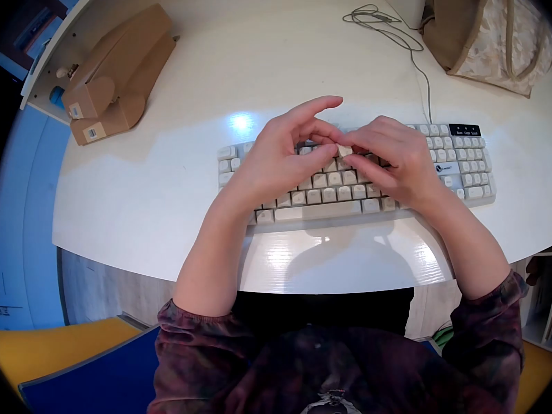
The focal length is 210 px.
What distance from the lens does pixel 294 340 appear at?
0.958 feet

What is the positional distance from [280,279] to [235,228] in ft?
0.34

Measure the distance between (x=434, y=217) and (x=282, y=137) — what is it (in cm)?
18.7

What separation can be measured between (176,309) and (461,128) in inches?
19.12

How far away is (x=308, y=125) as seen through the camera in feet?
0.69

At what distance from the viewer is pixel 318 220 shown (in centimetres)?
26.0

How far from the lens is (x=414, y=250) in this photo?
23.1 cm

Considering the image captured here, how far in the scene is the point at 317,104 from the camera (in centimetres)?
19.3

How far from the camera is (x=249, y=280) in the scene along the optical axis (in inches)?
10.98

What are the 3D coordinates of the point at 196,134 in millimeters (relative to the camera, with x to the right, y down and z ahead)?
(-139, -126, 338)

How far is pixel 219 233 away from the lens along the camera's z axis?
0.21 metres

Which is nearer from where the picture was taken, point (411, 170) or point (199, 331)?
point (411, 170)

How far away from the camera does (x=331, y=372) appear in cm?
19.6

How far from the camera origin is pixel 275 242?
280 mm

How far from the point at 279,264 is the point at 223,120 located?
0.808 feet

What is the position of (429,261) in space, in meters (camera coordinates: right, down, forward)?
(0.205, 0.074, 0.223)

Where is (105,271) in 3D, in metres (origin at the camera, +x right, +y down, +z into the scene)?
(-1.430, 0.549, 1.294)

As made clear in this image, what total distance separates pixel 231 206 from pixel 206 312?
0.496 ft

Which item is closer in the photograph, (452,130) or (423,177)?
(423,177)

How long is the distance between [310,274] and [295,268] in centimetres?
2.1

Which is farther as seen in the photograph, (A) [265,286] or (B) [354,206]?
(A) [265,286]
